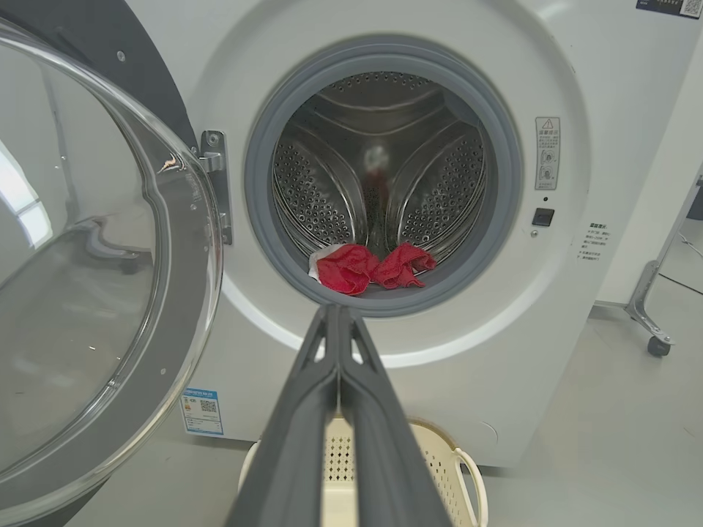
| pixel (553, 177) depth (from camera) (cm) | 41 |
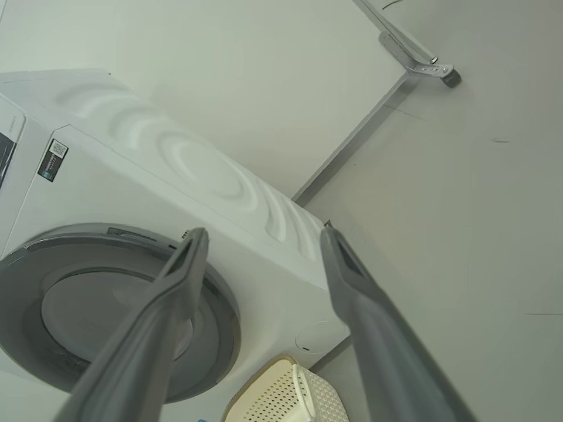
| pixel (232, 323) depth (from camera) (cm) | 53 |
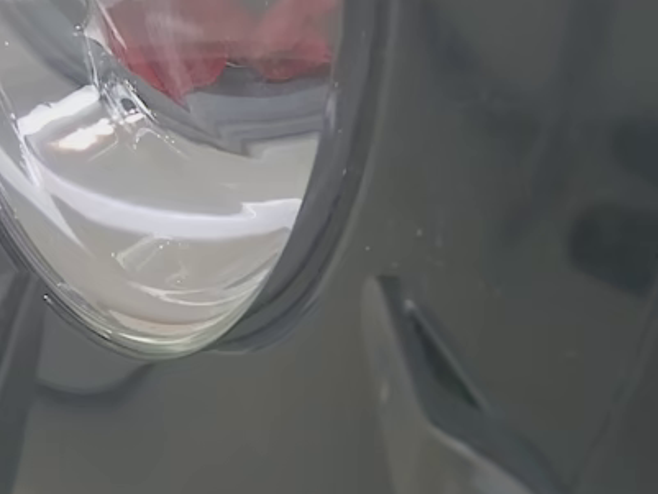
| pixel (409, 137) depth (from camera) (cm) | 12 |
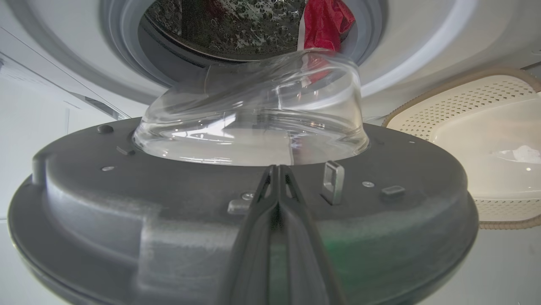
| pixel (454, 141) depth (from camera) (cm) | 42 |
